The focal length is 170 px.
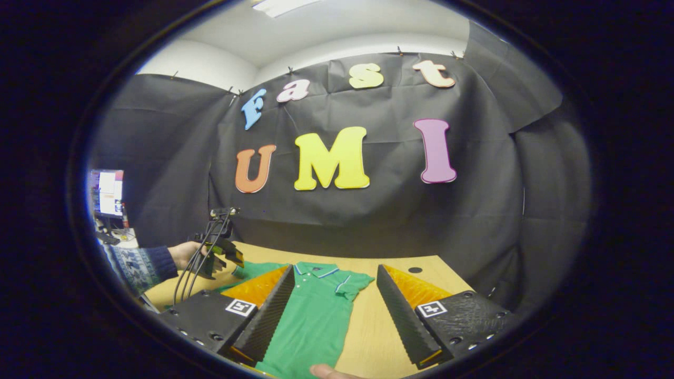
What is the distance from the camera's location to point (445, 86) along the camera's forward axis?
53.0cm

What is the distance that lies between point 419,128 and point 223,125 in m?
1.264

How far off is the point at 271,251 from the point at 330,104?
0.899 metres

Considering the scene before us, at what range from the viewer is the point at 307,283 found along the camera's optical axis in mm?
461

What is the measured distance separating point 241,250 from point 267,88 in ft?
4.089

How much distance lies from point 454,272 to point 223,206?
3.998 ft

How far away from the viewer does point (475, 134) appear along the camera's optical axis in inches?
19.53

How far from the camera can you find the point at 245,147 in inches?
35.44

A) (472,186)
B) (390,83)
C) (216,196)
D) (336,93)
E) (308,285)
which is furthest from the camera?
(216,196)

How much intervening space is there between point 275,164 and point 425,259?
2.831 ft

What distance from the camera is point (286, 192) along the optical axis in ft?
2.501

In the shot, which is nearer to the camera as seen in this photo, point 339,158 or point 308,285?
point 308,285

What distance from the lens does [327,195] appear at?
703mm

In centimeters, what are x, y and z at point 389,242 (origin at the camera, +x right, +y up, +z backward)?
(21.1, -22.5, -64.1)

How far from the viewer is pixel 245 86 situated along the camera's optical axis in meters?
1.070

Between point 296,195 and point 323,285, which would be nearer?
point 323,285

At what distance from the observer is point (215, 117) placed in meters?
0.896

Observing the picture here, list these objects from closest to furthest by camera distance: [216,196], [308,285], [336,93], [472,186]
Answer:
[308,285] → [472,186] → [336,93] → [216,196]

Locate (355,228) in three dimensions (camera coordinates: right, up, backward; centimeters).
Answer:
(6.8, -15.9, -66.7)

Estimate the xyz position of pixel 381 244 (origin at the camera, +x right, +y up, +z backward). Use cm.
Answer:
(17.8, -23.6, -65.1)

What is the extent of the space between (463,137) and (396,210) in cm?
46.6

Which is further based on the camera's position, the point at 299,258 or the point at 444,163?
the point at 299,258

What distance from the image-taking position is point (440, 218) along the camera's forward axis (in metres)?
0.565
